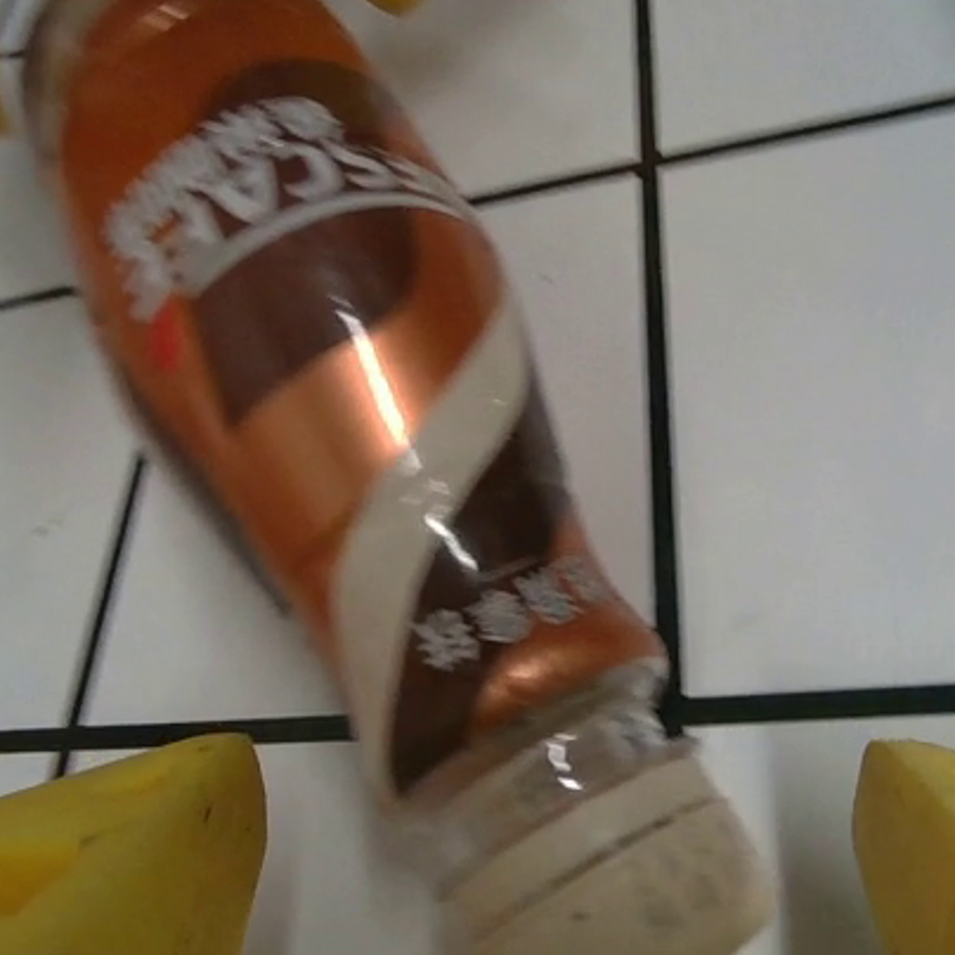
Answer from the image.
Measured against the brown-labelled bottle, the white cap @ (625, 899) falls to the right in the image.
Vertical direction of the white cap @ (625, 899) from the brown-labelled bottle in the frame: down
